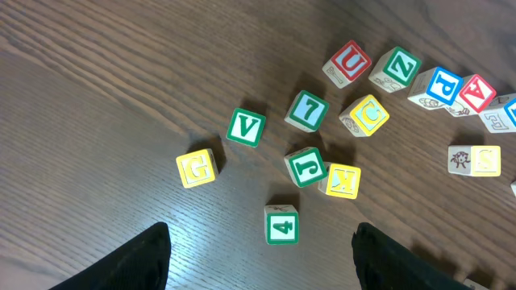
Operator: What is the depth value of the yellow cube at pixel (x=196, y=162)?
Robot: approximately 24.1 centimetres
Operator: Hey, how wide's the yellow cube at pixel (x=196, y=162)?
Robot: approximately 3.3 centimetres
